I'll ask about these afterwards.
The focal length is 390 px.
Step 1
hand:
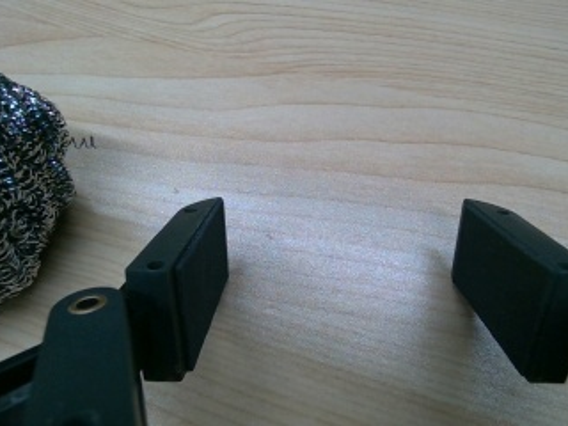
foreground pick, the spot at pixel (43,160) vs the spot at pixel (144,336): The spot at pixel (144,336)
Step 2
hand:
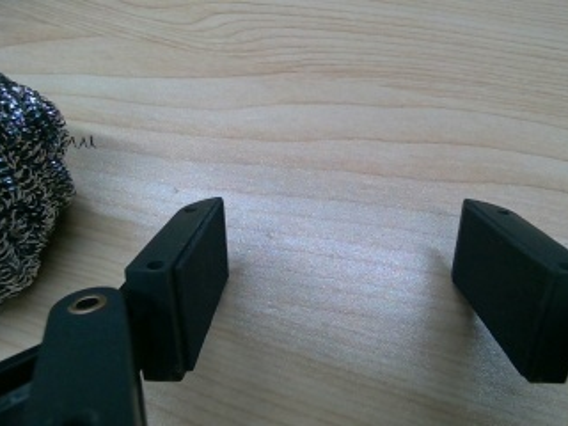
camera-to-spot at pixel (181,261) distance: 3 inches
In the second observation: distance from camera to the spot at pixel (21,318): 4 inches
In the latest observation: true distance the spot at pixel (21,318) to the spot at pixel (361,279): 4 inches
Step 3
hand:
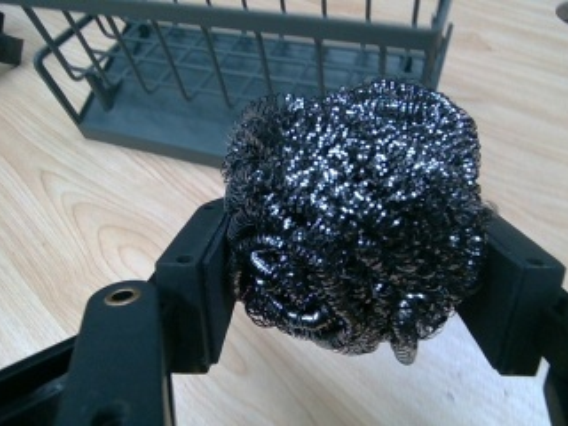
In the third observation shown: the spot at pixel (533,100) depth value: 10 inches
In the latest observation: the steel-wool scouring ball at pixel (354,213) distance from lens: 3 inches
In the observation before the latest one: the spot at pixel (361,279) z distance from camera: 4 inches
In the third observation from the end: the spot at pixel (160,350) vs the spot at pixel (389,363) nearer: The spot at pixel (160,350)
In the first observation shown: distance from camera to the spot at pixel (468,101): 5 inches
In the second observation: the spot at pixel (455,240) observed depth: 4 inches
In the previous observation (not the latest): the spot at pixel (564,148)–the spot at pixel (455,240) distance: 2 inches
